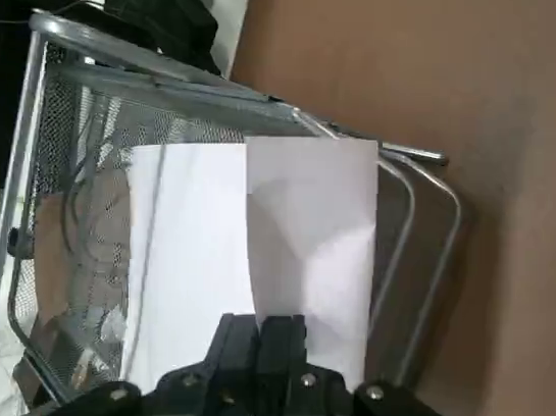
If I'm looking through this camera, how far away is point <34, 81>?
~0.213 meters
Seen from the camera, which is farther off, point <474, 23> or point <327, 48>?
point <327, 48>
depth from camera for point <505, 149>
~0.303 meters
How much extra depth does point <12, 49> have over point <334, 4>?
~0.152 meters
